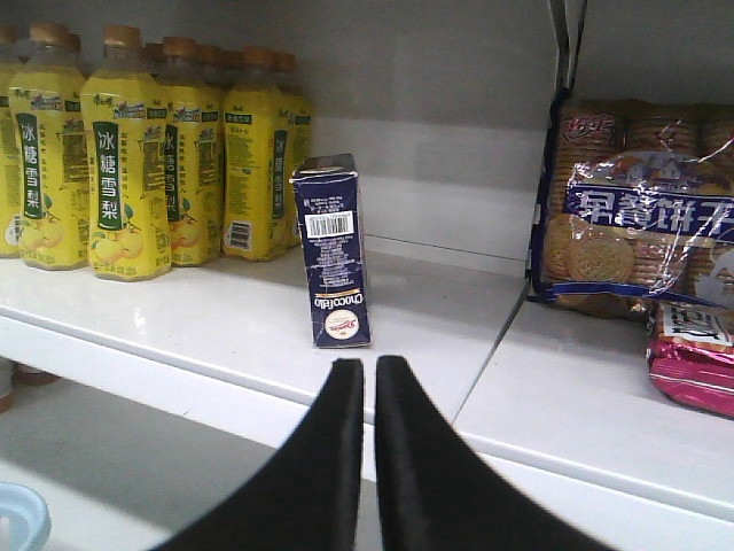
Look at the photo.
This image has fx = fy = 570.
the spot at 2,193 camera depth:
53.4 cm
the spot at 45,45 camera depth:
49.5 cm
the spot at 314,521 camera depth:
6.3 cm
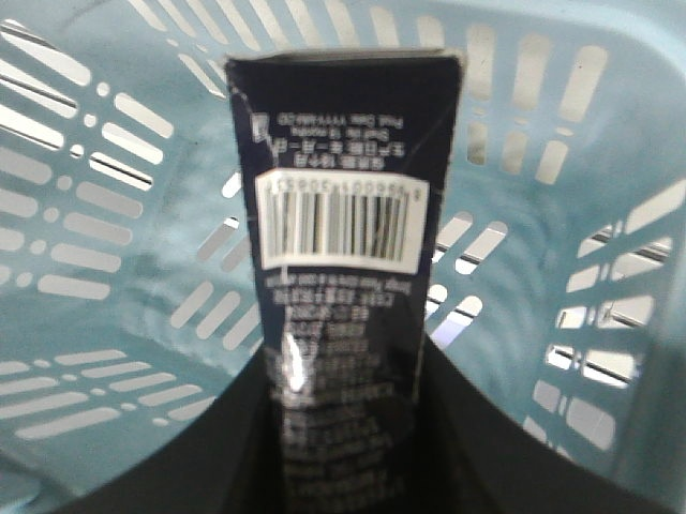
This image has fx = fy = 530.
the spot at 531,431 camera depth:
22.9 cm
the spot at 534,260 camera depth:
26.1 cm
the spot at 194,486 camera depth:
6.2 cm
